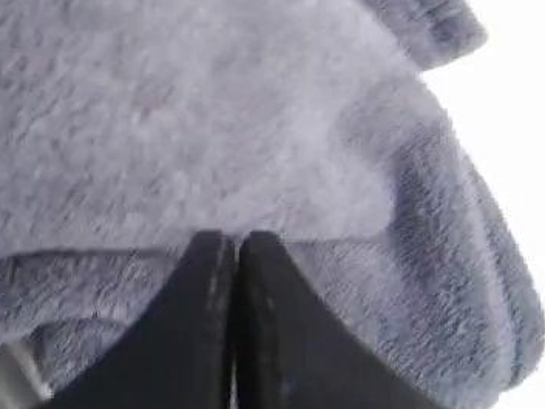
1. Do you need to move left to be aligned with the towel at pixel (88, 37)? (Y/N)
Y.
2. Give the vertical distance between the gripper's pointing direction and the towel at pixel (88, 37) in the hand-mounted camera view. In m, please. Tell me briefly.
Offset is 0.037 m up.
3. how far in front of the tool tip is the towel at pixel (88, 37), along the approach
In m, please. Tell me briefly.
0.039 m along the approach axis.
